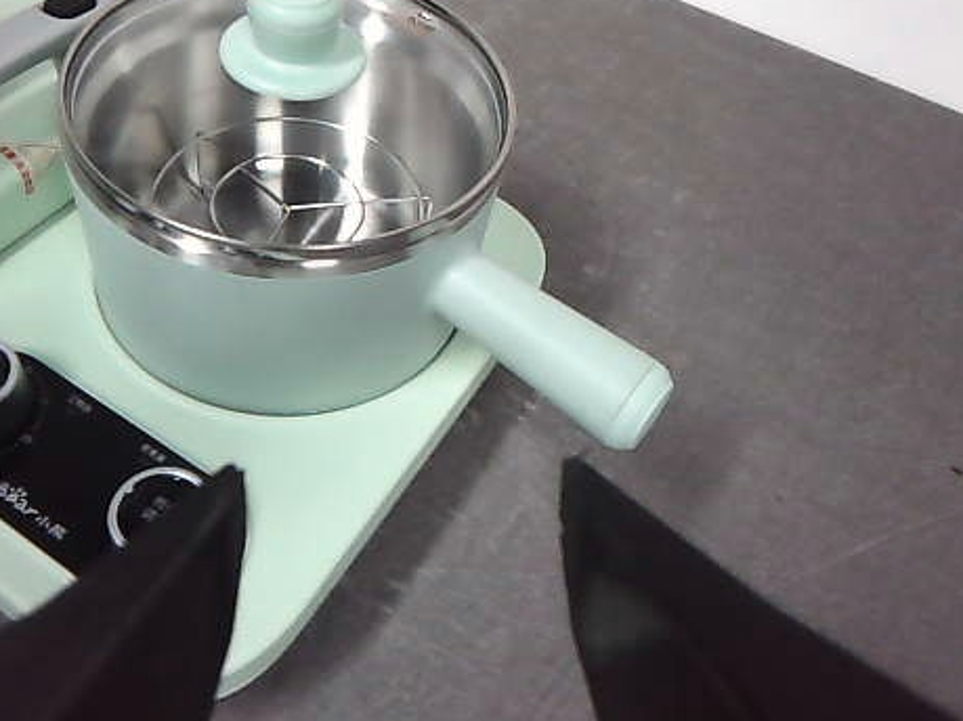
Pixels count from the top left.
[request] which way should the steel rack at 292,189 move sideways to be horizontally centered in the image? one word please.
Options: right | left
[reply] right
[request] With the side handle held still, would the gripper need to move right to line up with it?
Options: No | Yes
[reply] Yes
